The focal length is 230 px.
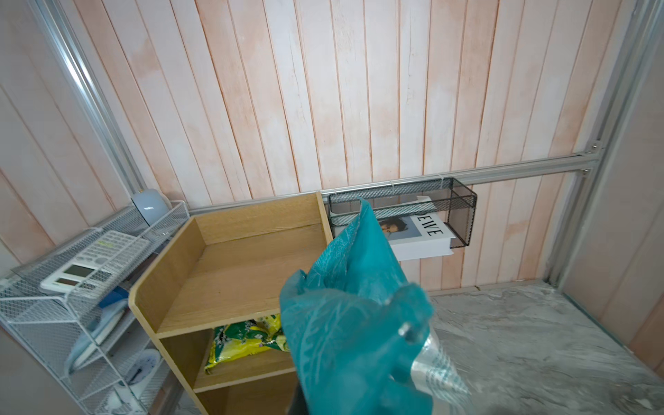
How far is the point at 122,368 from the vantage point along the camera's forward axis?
1.485 ft

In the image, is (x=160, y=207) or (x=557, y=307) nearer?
(x=160, y=207)

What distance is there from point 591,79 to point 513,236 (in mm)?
396

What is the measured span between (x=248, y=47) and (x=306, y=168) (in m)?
0.285

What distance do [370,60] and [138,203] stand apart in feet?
1.982

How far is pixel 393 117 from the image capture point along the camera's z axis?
578 mm

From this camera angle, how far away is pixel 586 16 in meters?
0.497

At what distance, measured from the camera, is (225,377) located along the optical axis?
45.4cm

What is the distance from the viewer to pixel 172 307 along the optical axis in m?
0.419

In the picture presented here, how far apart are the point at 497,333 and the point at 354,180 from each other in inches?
21.19

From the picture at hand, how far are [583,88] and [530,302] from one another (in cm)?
53.7

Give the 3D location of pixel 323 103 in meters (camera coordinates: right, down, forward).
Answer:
(-0.007, -0.247, 0.565)

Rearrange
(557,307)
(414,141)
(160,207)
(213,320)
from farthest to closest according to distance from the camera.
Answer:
(557,307) > (414,141) > (160,207) > (213,320)

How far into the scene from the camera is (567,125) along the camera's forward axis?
58.3 cm

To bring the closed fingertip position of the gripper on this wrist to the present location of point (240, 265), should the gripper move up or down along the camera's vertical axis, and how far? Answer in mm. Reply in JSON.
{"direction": "down", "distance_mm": 56}

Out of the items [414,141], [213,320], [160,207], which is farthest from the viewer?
[414,141]

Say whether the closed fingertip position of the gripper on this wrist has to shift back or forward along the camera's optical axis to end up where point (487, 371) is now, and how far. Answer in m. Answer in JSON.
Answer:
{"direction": "back", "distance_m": 0.024}

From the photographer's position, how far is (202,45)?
0.514m

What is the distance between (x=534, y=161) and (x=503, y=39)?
290mm

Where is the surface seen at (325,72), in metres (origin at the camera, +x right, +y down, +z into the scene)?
(-0.002, -0.305, 0.539)

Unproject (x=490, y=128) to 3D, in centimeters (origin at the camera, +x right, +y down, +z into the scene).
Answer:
(41.6, -20.0, 58.8)

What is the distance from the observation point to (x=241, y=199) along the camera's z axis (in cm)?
66.4

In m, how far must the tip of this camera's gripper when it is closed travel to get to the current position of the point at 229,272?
0.443

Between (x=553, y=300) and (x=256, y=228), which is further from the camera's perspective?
(x=553, y=300)

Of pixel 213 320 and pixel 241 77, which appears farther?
pixel 241 77

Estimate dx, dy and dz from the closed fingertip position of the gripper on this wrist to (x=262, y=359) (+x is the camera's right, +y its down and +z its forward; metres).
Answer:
(-0.129, 0.230, 0.378)

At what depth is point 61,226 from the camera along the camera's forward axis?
0.468 m
